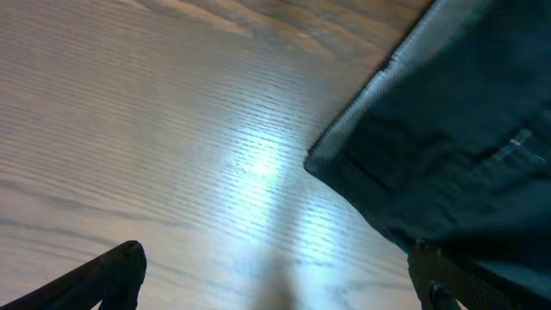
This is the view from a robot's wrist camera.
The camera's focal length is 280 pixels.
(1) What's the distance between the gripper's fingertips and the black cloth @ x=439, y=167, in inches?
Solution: Roughly 7.1 in.
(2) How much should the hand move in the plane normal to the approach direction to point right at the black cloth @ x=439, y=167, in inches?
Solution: Right by 5.0 in, down by 1.3 in.
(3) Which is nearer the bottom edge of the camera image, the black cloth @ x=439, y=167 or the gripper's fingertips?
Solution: The gripper's fingertips.
